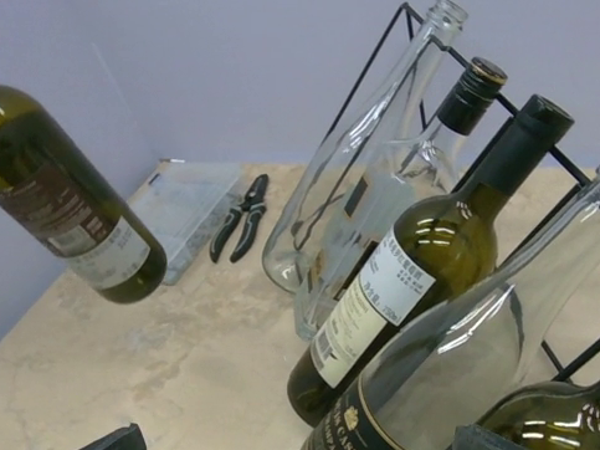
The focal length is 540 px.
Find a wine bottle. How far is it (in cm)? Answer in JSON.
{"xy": [13, 152], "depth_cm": 37.6}
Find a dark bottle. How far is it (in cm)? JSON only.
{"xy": [434, 255], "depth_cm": 34.9}
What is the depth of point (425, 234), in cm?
35.4
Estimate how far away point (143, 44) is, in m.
0.780
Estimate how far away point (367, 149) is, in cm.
48.5
